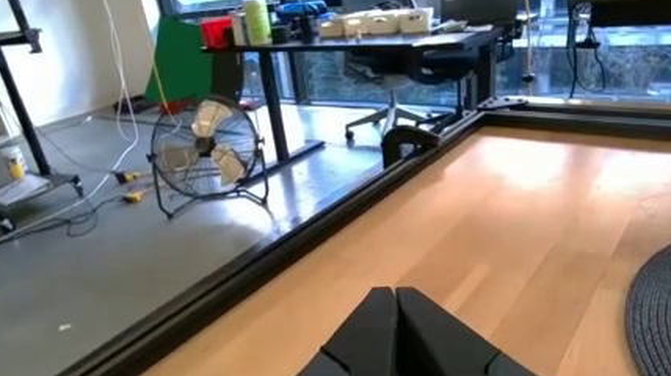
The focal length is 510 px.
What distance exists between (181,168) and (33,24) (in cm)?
264.4

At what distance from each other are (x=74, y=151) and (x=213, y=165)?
1.94 m

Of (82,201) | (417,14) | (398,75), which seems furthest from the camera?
(82,201)

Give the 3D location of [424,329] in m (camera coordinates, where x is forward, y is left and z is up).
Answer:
(0.081, -0.014, -0.023)

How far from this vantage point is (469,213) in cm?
51.6

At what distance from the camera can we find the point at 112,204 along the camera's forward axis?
2.92m

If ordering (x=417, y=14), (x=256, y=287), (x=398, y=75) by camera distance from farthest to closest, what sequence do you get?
(x=398, y=75) → (x=417, y=14) → (x=256, y=287)

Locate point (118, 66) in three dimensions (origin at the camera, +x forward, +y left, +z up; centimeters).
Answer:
(489.2, 205.5, 114.4)

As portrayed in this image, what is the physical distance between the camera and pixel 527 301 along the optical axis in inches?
14.64

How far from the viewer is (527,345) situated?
0.33m

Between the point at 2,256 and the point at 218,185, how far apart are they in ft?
3.63

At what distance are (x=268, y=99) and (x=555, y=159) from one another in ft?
7.98

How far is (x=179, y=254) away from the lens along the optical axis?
2252mm

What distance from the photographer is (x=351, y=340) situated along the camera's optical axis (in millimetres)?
77

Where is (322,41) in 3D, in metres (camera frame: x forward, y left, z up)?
(2.423, 0.062, 0.680)

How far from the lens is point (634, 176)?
0.54 m

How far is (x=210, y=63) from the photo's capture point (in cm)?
339.9

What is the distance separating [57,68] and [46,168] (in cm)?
164.4

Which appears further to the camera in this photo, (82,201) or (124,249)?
(82,201)

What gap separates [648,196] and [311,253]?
33.8cm

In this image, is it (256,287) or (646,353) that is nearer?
(646,353)

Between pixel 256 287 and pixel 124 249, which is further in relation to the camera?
pixel 124 249

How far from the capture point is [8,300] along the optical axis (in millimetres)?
2080
